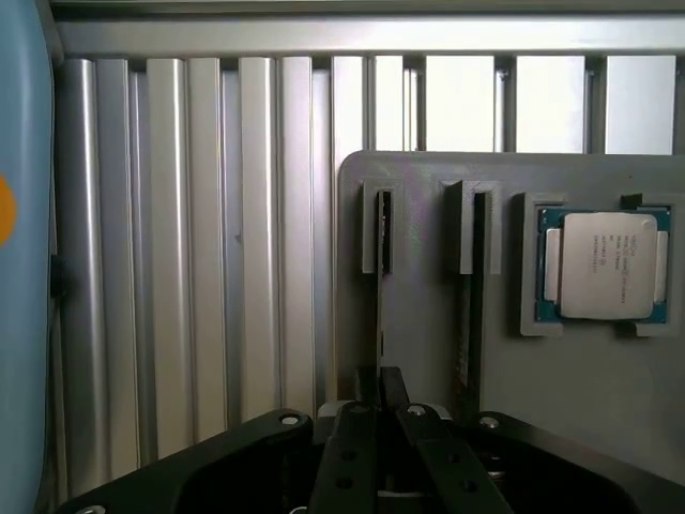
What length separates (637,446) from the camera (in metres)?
0.18

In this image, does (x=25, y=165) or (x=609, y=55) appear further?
(x=609, y=55)

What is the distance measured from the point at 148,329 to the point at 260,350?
52 mm

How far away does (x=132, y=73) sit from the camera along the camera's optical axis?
18.4 centimetres

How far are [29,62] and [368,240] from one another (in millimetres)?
135

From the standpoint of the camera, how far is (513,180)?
17.7cm

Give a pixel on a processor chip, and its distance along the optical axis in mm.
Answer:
(605, 263), 165 mm

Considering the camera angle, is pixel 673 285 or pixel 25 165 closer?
pixel 25 165

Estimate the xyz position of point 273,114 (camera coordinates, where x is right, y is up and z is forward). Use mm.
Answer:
(-30, 64, 183)

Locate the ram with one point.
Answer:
(381, 283)

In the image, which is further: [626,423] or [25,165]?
[626,423]

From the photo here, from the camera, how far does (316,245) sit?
18.6 centimetres

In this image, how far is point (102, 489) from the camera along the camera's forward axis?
7.5 cm

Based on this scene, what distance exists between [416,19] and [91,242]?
0.567 feet

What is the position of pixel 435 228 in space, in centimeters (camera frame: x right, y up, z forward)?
(4.0, 1.4, 17.8)

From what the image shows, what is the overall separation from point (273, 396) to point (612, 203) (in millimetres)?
169

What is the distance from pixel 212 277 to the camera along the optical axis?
186mm

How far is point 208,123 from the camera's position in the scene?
0.600ft

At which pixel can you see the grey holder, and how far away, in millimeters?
(416, 322), 180 millimeters

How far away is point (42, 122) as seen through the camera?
0.482 feet
